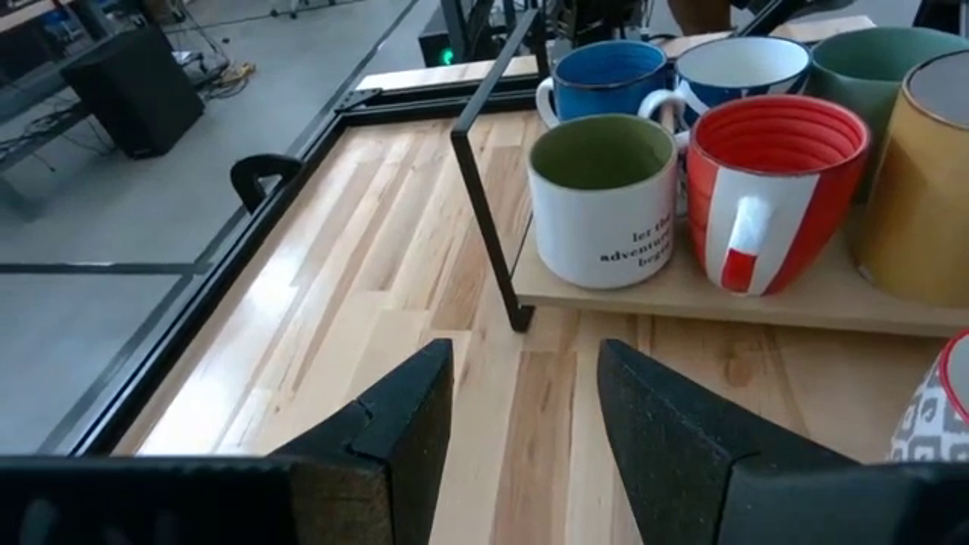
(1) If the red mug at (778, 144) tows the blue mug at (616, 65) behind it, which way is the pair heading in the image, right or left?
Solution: right
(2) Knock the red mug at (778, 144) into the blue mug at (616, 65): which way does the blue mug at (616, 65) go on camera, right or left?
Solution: left
